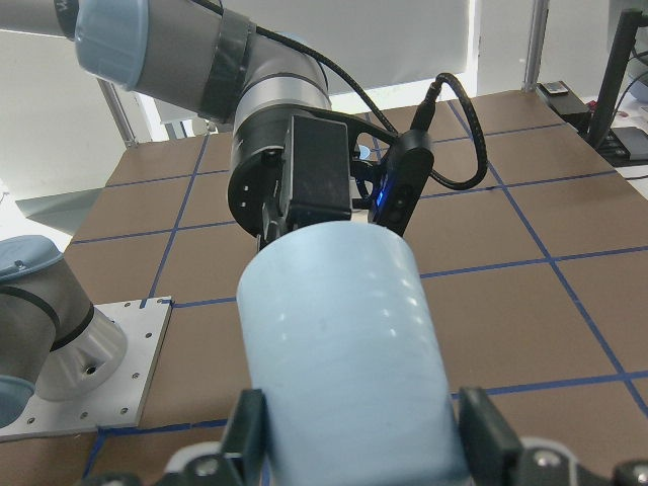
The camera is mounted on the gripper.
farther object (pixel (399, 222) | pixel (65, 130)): pixel (65, 130)
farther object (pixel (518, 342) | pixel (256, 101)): pixel (518, 342)
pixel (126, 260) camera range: 97 centimetres
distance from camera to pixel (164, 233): 103 centimetres
